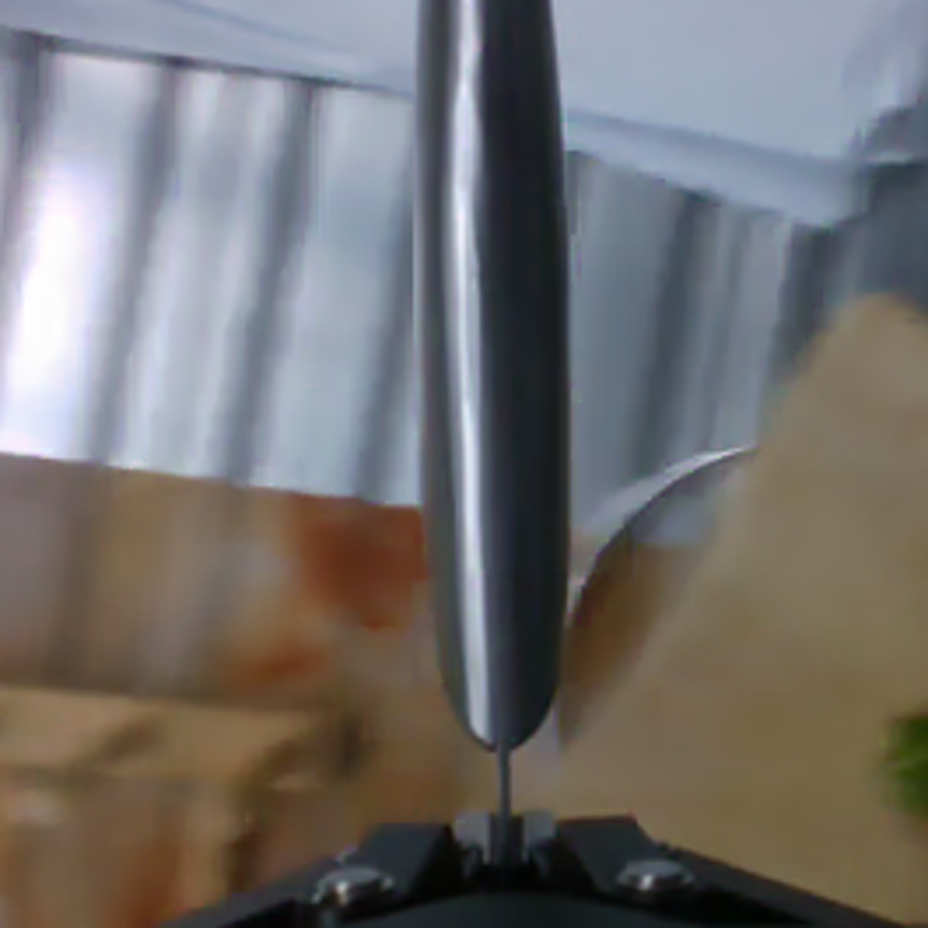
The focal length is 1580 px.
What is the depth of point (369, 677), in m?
0.464
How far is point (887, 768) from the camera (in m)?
0.437
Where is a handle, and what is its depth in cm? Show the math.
Pixel: (492, 131)
Opposite edges: (422, 335), (566, 332)
Size in pixels = sqrt((566 - 422)**2 + (335 - 332)**2) = 144 px
Physical size ~ 1.4 cm
Distance = focal length * physical size / size in pixels = 1580 * 1.4 / 144 = 15.4 cm
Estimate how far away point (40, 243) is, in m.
0.469
